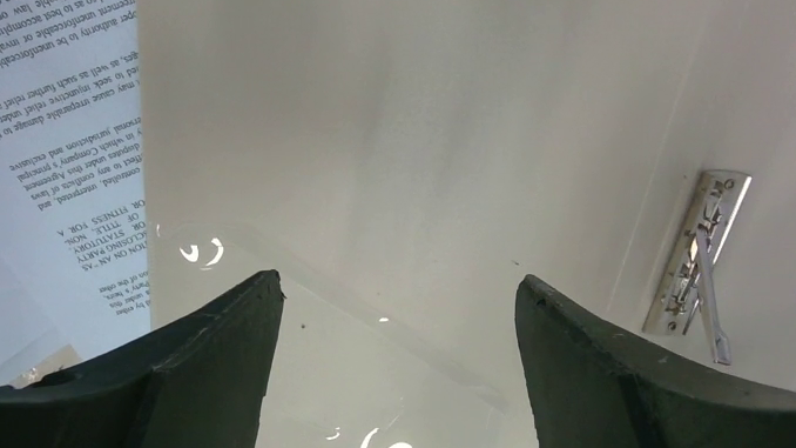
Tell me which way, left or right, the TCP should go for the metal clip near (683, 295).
Confirmed: right.
